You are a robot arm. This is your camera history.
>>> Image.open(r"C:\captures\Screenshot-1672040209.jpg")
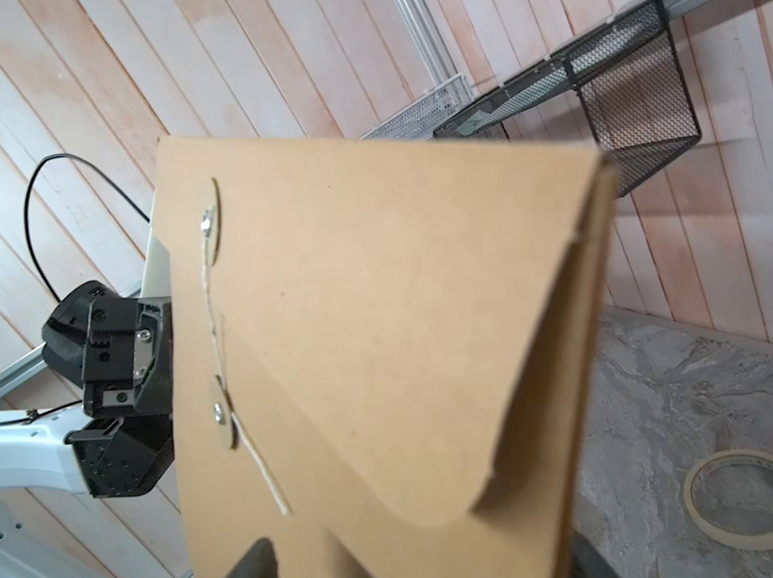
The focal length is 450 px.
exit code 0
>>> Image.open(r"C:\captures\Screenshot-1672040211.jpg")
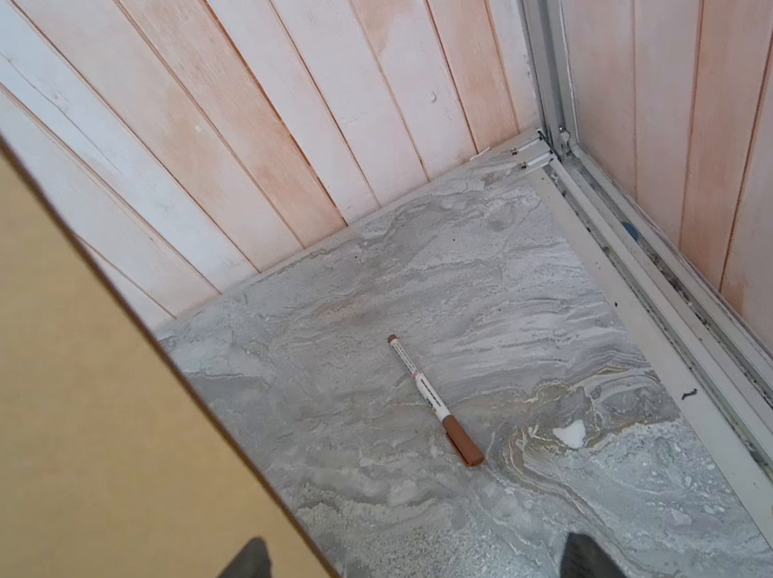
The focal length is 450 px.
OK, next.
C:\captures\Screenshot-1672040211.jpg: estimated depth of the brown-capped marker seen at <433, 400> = 36 cm
